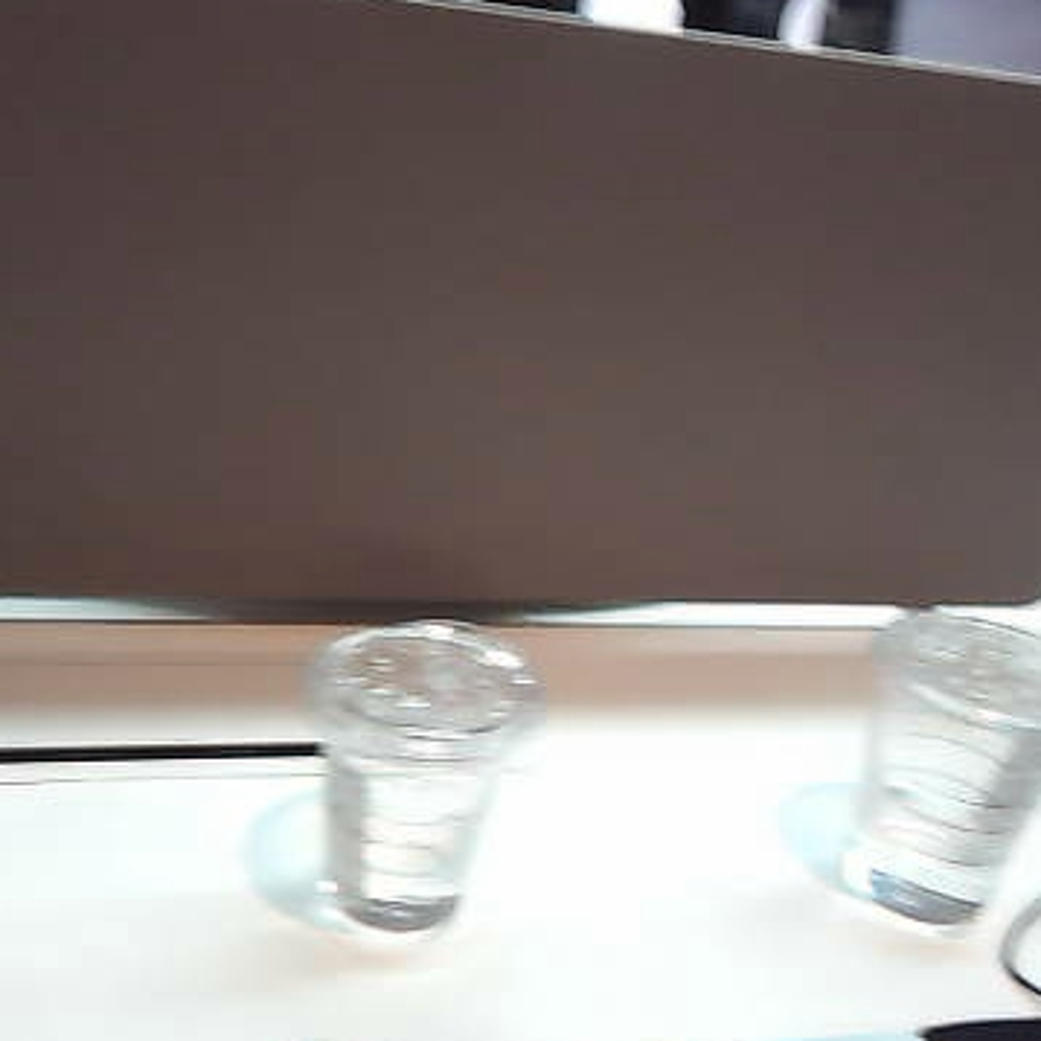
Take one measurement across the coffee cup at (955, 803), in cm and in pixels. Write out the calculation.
True size ≈ 13.8 cm
Edge pixels: (926, 921), (1001, 622)
Size in the image = √((1001 − 926)² + (921 − 622)²) = 308 px
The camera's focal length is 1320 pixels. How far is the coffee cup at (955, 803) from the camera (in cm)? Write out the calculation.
Distance from the camera = focal length × true size / size in the image = 1320 × 13.8 / 308 = 59.1 cm
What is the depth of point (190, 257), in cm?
64.7
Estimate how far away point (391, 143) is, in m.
0.64
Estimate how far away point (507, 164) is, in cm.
65.8
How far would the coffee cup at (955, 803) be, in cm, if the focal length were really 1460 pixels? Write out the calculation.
Distance from the camera = focal length × true size / size in the image = 1460 × 13.8 / 308 = 65.4 cm
